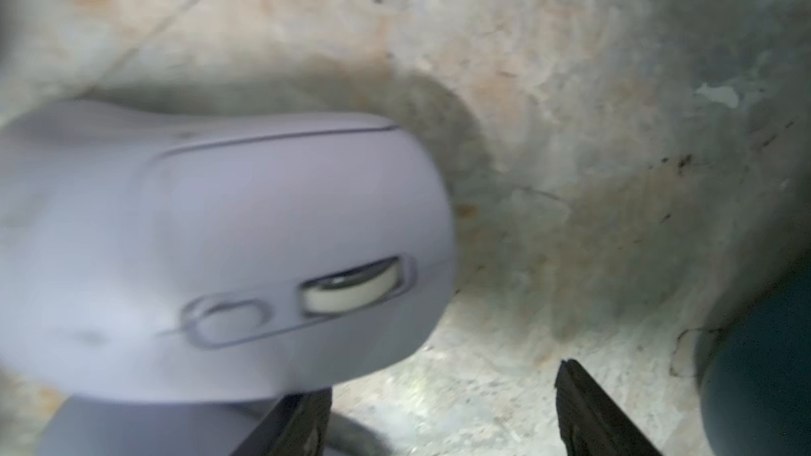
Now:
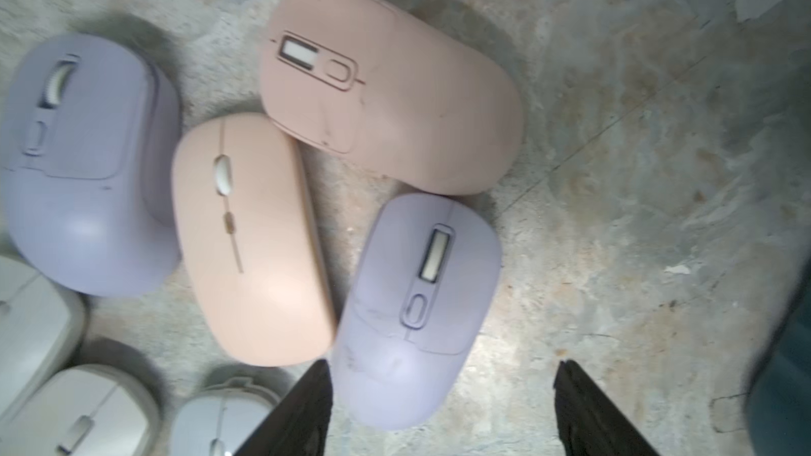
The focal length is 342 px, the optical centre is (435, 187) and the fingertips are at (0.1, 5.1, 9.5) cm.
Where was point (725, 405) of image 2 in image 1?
[698, 340]
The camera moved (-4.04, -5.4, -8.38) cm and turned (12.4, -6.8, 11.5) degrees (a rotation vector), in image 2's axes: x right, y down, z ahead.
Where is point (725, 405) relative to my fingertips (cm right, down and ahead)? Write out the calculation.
Match in image 1: (698, 340)
Lens distortion: small
Corrected for the turn = (698, 340) rotated by (-12.4, 6.8, -11.5) degrees = (851, 388)
Disparity in x = 851 − 725 = 126 px
Pixels from centre = 851 − 435 = 416 px
Depth = (focal length × move right − pixels from centre × move ahead) / disparity = (342 × (-4.04) − 416 × (-8.38)) / 126 = (-1381.68 − (-3486.08)) / 126 = 2104.4 / 126 = 16.7 cm
Right of the camera ≈ 14.2 cm
Down from the camera ≈ 10.0 cm
Offset = (right, down, depth) − fingertips = (14.2, 10.0, 16.7) − (0.1, 5.1, 9.5) = (14.1, 4.9, 7.2) cm
Would the fingertips close on that exact spot? no
